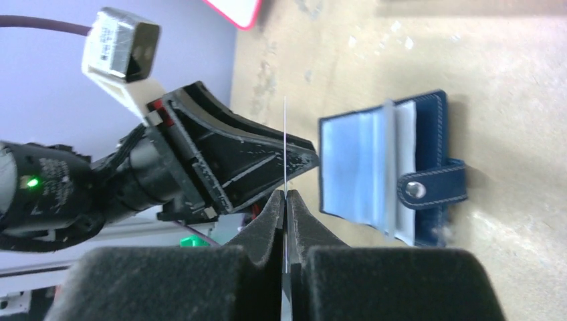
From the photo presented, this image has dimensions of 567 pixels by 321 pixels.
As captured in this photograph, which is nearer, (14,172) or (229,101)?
(14,172)

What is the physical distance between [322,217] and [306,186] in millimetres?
49

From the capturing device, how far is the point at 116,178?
0.748 ft

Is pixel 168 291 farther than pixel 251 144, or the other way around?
pixel 251 144

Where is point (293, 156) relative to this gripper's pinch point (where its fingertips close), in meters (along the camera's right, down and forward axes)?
(0.005, -0.022, 0.078)

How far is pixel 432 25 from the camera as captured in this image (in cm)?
19.7

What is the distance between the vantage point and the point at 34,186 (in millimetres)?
174

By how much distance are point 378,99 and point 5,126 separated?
68.7cm

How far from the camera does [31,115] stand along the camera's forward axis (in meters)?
0.56

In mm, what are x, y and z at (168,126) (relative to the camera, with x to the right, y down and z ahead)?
(-86, -28, 208)

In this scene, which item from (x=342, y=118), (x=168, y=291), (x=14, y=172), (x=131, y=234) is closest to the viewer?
(x=168, y=291)

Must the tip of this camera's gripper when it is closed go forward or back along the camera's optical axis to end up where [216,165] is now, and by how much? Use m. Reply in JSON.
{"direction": "forward", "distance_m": 0.072}

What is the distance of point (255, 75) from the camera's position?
1.677 feet

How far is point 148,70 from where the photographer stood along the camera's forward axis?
0.22 metres

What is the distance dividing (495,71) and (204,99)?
0.21 m

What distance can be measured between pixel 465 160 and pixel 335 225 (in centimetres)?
15.8

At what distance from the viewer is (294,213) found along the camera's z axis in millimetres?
105

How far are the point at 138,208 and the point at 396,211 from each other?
208mm

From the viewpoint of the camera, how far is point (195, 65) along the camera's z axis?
0.64 m

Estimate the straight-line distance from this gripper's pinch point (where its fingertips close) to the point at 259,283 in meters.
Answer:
0.10

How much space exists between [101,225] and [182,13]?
1.650 feet

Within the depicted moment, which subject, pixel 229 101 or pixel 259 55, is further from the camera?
pixel 229 101

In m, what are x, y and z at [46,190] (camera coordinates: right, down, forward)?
(-0.153, 0.016, 0.181)

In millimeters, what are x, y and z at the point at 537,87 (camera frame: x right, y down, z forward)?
(125, -39, 145)

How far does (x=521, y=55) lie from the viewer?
150 mm

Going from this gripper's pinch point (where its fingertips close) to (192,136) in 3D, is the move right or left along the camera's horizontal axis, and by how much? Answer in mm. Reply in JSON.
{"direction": "left", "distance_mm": 69}

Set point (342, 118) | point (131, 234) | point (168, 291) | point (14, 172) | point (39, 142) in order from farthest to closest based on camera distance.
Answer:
point (131, 234), point (39, 142), point (342, 118), point (14, 172), point (168, 291)
